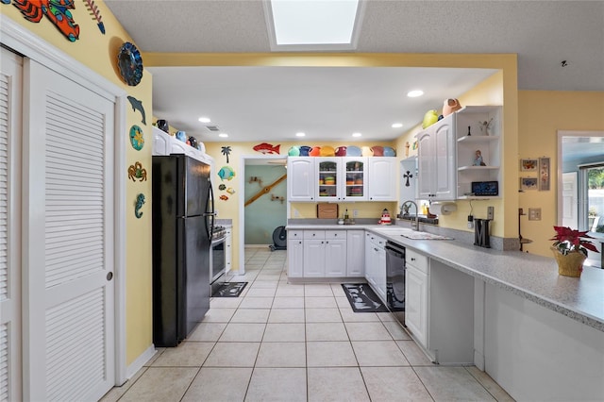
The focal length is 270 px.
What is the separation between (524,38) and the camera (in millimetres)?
2090

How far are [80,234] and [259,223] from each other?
6382mm

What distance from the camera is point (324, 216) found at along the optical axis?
16.2 feet

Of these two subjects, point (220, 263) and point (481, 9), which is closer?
point (481, 9)

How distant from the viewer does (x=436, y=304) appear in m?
2.17

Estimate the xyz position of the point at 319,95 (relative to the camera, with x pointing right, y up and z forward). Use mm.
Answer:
(189, 1141, 2916)

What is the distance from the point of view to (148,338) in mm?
2279

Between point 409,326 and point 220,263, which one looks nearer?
point 409,326

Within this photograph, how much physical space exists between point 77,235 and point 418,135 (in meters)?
3.33

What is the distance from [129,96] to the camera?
2049 mm

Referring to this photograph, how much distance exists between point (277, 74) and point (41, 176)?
1.85m

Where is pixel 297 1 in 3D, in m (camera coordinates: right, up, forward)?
(-0.03, 1.52, 2.04)

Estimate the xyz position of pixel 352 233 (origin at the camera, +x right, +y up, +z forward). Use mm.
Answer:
(821, -529, 4371)

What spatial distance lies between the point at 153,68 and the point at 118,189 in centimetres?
115

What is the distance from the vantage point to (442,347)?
2.15m

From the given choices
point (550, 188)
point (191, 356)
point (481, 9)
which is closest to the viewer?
point (481, 9)

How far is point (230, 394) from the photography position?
5.93 feet

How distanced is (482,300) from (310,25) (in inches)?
102

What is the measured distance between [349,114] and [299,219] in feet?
7.06

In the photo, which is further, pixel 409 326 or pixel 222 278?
pixel 222 278

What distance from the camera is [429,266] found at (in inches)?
86.0

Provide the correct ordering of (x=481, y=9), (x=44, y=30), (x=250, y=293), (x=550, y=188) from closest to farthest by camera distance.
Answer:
(x=44, y=30)
(x=481, y=9)
(x=550, y=188)
(x=250, y=293)

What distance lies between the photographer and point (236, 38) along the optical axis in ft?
7.00
